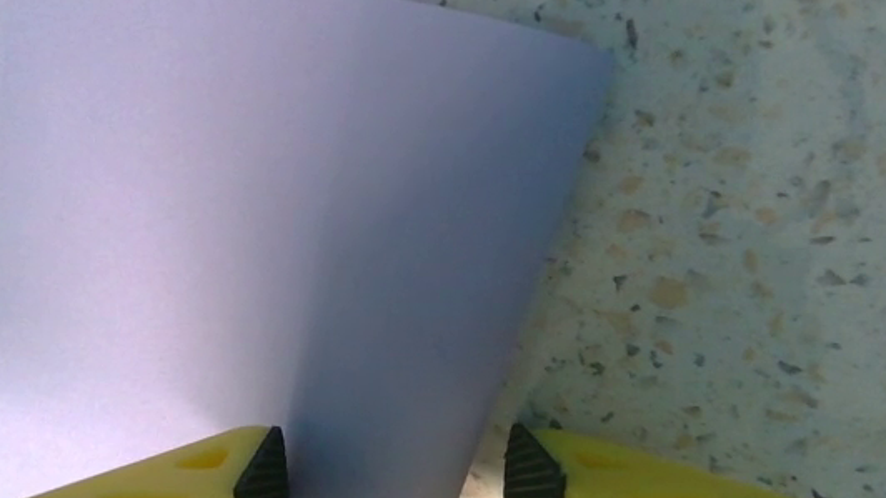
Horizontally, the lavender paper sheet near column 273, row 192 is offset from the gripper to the left.
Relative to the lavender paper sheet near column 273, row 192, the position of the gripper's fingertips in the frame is lower.
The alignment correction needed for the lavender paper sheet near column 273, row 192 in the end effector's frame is 1.8 cm to the left and 3.4 cm up.
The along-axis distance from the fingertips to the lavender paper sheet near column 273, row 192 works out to 1.8 cm.
